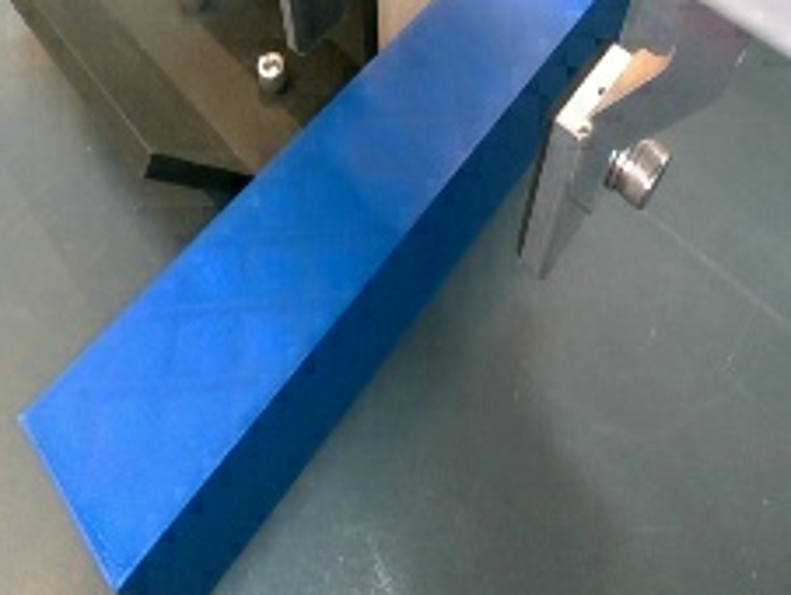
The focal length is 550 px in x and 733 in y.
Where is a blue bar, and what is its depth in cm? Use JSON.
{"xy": [190, 418], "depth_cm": 11.0}
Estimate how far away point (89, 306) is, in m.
0.16
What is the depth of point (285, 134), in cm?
18.3
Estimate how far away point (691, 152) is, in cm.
18.2
